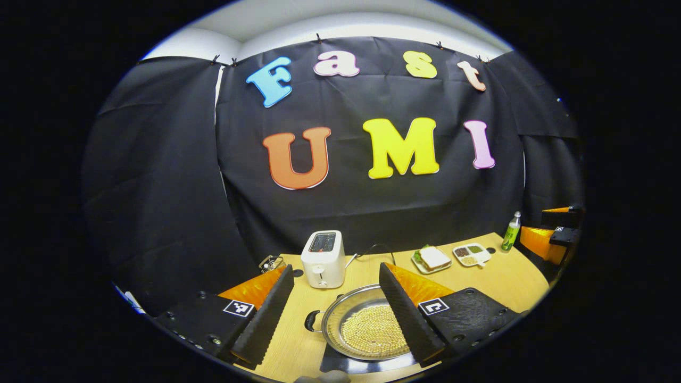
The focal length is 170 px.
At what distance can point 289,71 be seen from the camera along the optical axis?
2.014ft

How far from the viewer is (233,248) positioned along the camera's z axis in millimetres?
701

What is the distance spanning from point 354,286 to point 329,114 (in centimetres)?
77.7

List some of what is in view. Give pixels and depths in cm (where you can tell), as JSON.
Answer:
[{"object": "wire holder", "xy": [270, 263]}, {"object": "white toaster", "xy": [323, 259], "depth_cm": 45.8}, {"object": "steel pot", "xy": [346, 307], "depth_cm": 33.7}, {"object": "green bottle", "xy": [511, 231]}, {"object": "sandwich plate", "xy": [432, 259], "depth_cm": 51.4}, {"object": "divided dish", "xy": [470, 254], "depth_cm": 50.0}]

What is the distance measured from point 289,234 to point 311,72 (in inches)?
36.04

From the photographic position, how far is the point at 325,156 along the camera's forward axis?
706 millimetres

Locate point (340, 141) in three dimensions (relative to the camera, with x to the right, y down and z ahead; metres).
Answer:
(0.005, -0.257, 0.691)

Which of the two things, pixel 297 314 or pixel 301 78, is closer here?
pixel 297 314

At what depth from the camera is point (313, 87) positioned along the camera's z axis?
2.093ft

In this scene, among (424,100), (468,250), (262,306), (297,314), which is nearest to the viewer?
(262,306)

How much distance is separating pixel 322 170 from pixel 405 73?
0.709 meters

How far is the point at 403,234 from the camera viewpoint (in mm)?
761

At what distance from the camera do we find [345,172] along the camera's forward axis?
2.353 ft

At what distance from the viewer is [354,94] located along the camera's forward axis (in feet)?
2.099

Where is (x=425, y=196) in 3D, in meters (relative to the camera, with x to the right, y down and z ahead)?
(0.400, 0.009, 0.717)

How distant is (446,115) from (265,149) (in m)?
0.883

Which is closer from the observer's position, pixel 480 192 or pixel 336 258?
pixel 336 258

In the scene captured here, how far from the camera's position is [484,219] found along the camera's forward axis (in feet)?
2.232
